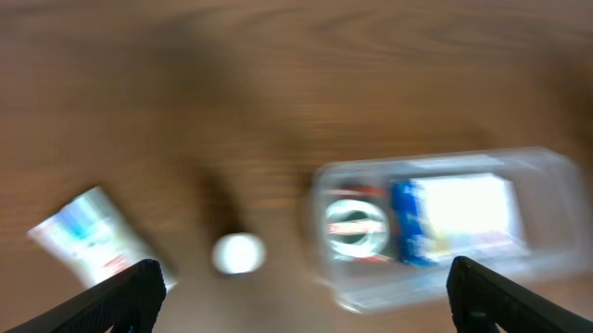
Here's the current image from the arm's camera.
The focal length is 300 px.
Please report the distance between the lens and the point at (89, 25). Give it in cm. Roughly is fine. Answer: Maybe 35 cm.
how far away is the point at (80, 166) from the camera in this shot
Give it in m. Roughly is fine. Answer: Depth: 0.32 m.
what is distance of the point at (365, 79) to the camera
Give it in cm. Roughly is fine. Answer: Around 44 cm.
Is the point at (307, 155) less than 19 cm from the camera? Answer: Nope.
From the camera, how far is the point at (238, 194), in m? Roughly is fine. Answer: Its depth is about 0.35 m.
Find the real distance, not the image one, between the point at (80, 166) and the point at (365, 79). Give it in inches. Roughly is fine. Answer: That's roughly 15 in.
